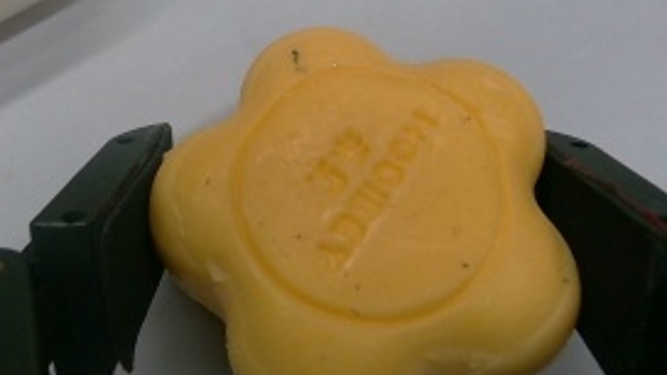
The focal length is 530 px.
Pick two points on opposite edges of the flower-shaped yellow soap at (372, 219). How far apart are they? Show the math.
Actual size ≈ 5.2 cm
Opposite edges: (169, 267), (532, 182)
Size in pixels = √((532 - 169)² + (267 - 182)²) = 373 px
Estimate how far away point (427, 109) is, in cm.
7.2
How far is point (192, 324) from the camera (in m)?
0.10
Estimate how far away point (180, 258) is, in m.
0.07
